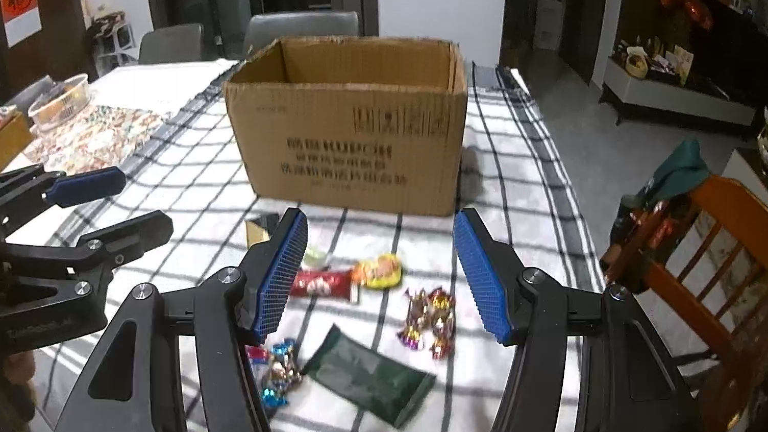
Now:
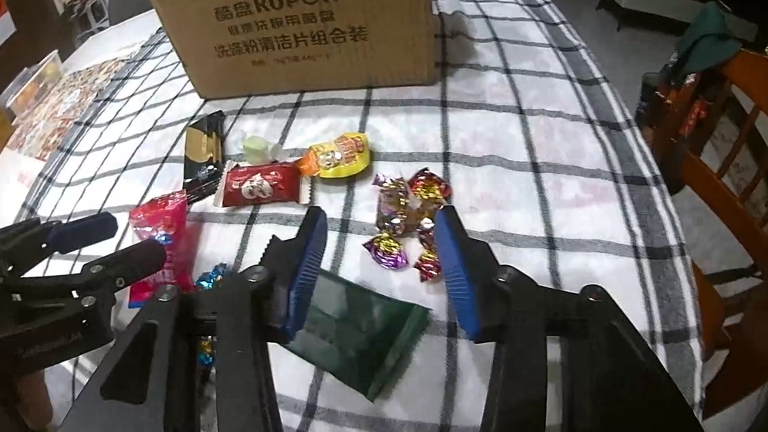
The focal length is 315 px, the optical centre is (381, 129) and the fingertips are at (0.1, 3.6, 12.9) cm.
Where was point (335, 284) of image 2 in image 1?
[375, 357]
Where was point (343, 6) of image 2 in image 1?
[394, 161]
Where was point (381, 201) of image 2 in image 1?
[410, 308]
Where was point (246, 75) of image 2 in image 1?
[302, 188]
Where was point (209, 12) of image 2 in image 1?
[282, 139]
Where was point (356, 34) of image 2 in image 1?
[399, 181]
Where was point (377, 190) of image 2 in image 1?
[407, 300]
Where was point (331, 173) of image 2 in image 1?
[374, 284]
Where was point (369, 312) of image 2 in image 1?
[398, 375]
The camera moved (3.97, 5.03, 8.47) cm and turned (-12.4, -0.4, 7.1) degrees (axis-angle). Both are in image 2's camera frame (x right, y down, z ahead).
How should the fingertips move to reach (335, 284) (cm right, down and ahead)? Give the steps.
In image 1: (375, 357)
Lens distortion: too large to triangulate
Estimated depth ≈ 14.1 cm
Right of the camera ≈ -2.2 cm
Down from the camera ≈ 7.7 cm
Offset = (right, down, depth) - fingertips = (-2.2, 7.7, 14.1) - (0.1, 3.6, 12.9) = (-2.3, 4.1, 1.2) cm
Would closing now pinch that exact spot? no
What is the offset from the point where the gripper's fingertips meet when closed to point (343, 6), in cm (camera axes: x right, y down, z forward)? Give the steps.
In image 1: (394, 161)
Lens distortion: too large to triangulate
Estimated depth ≈ 20.7 cm
Right of the camera ≈ -2.6 cm
Down from the camera ≈ -8.5 cm
Offset = (right, down, depth) - fingertips = (-2.6, -8.5, 20.7) - (0.1, 3.6, 12.9) = (-2.7, -12.1, 7.8) cm
Would closing now pinch that exact spot? no
